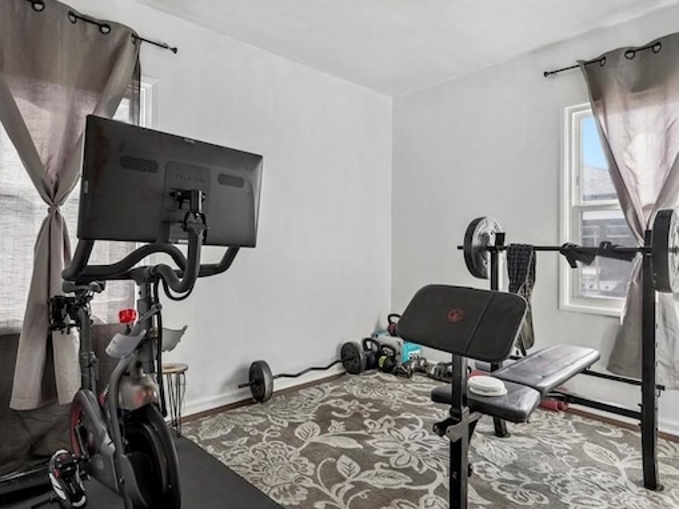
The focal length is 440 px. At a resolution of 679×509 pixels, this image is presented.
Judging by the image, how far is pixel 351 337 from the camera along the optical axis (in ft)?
13.7

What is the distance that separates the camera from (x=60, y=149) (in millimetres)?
2535

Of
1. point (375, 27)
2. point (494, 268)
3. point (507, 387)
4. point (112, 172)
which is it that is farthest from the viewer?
point (375, 27)

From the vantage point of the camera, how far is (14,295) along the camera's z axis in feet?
8.06

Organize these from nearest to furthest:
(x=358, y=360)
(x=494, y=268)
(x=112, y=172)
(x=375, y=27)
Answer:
(x=112, y=172)
(x=494, y=268)
(x=375, y=27)
(x=358, y=360)

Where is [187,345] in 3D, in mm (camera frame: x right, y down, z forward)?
(-1042, 633, 3087)

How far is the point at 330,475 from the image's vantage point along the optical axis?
2.25 metres

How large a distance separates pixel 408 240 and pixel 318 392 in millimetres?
1740

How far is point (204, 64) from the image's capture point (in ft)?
10.5

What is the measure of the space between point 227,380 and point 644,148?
10.7ft

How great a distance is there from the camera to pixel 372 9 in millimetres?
2924

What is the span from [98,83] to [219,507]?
7.93 feet

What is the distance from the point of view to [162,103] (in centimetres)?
300

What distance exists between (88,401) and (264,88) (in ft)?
8.52

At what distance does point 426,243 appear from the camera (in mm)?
4214

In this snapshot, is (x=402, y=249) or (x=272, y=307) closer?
(x=272, y=307)

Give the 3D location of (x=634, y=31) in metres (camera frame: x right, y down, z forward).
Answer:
(1.98, -1.50, 2.85)

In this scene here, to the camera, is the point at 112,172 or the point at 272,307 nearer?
the point at 112,172

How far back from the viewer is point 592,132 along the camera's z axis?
3143 mm

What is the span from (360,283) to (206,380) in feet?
5.60

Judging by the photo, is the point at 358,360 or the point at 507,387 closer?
the point at 507,387

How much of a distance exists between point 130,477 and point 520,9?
129 inches

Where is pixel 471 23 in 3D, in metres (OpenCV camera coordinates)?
(0.92, -1.61, 3.02)
